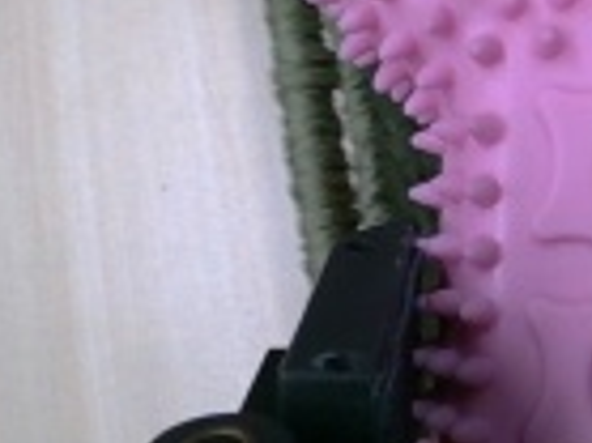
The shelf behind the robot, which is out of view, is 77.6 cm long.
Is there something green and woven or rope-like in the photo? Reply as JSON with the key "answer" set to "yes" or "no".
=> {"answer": "yes"}
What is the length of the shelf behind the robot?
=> The shelf behind the robot is 77.6 cm long.
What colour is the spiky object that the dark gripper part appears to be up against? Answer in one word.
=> Pink
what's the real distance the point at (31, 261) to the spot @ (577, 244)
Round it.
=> 25 centimetres.
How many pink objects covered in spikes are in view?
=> Just one
